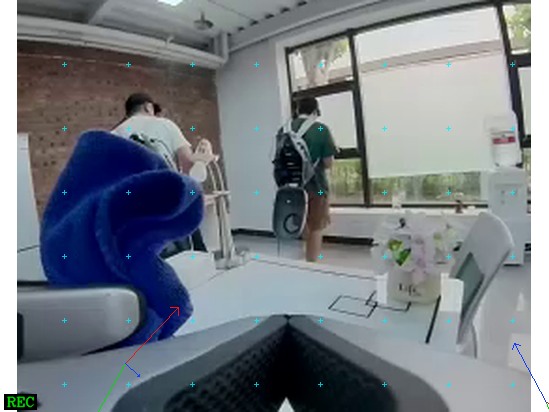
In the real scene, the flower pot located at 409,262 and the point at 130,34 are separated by 328 centimetres, point to point.
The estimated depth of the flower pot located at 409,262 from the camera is 52 centimetres.
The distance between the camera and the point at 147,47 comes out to 276 centimetres.
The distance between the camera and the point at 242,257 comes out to 99 centimetres.
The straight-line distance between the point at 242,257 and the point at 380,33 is 315 centimetres.
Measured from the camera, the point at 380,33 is 281 centimetres away.
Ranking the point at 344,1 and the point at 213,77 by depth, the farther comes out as the point at 213,77.
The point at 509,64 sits 208 centimetres from the camera.
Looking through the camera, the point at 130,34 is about 251 centimetres away.
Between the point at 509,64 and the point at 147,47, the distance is 387 centimetres.
